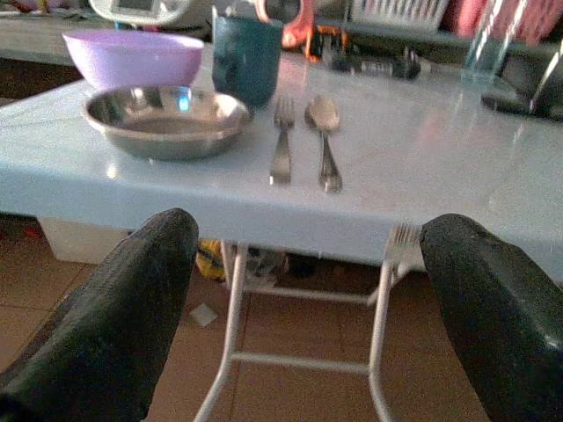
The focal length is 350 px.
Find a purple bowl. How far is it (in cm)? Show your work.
Location: (114, 59)
Edges: (73, 60), (201, 60)
Span in the image = 201 − 73 = 128 px
Real span ≈ 12.0 cm
Depth = focal length × real span / span in the image = 350 × 12.0 / 128 = 32.8 cm
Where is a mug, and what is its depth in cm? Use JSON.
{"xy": [247, 44], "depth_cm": 35.5}
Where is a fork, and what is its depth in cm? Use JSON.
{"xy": [284, 114], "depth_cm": 38.9}
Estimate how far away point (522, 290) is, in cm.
6.3
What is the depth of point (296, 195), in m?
0.244
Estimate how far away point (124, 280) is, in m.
0.065
